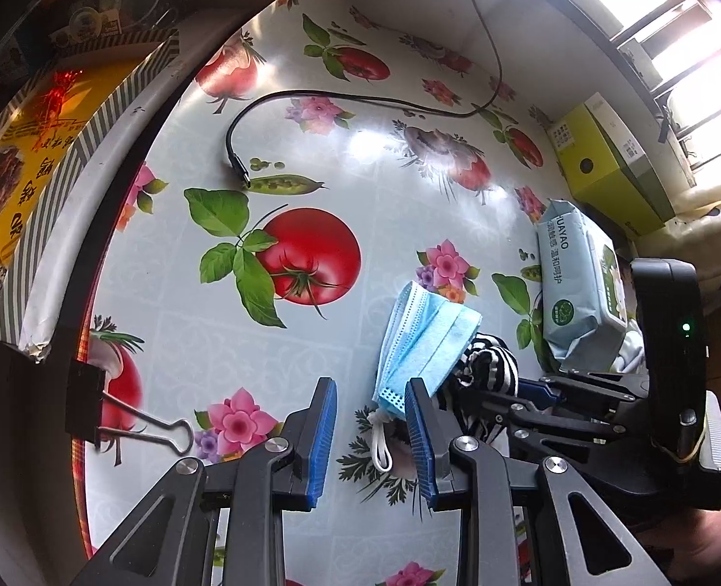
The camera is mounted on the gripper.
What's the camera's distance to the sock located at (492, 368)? Around 175 millimeters
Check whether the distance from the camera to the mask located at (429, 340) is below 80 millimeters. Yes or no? No
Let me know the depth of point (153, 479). Around 122 millimeters
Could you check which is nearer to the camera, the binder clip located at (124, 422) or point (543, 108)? The binder clip located at (124, 422)
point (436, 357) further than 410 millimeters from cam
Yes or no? No
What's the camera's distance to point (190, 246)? Around 168 millimeters
